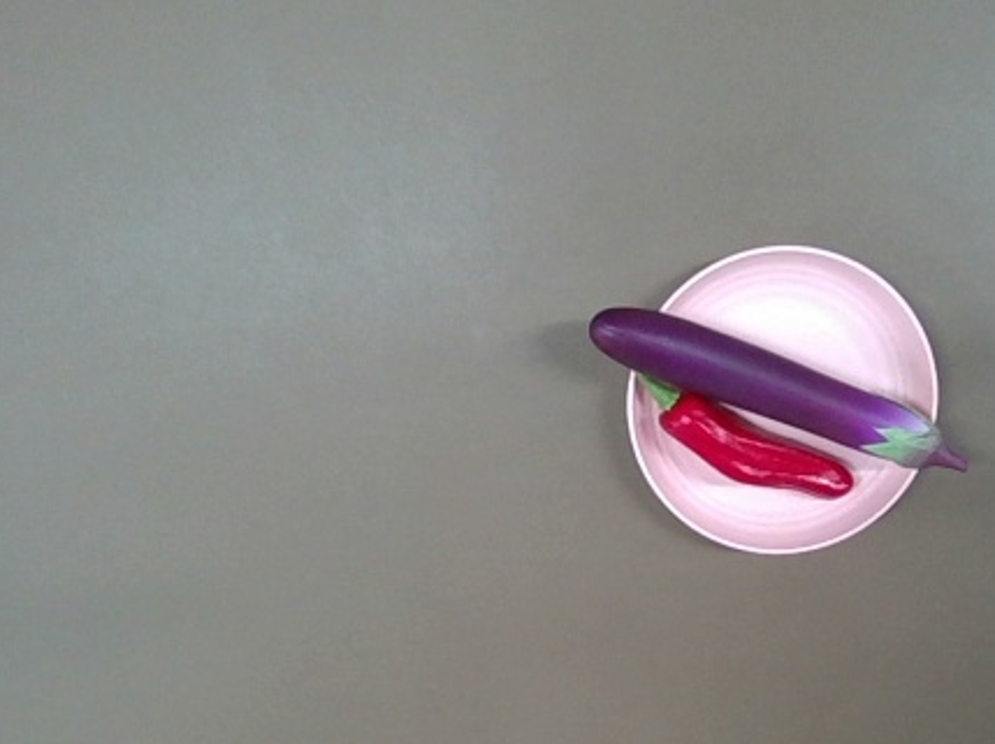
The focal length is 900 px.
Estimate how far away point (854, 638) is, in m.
0.637
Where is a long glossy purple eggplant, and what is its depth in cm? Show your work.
Position in the image: (701, 360)
Edges: (592, 320), (963, 459)
Size in the image = √((963 - 592)² + (459 - 320)²) = 396 px
True size ≈ 24.5 cm
Depth = focal length × true size / size in the image = 900 × 24.5 / 396 = 55.7 cm
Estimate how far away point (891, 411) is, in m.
0.541
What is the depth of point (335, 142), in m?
0.570
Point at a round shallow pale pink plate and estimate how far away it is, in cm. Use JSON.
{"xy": [805, 302], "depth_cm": 58.3}
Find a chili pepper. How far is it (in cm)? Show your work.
Position in the image: (722, 439)
Edges: (663, 412), (839, 495)
Size in the image = √((839 - 663)² + (495 - 412)²) = 195 px
True size ≈ 12.7 cm
Depth = focal length × true size / size in the image = 900 × 12.7 / 195 = 58.6 cm
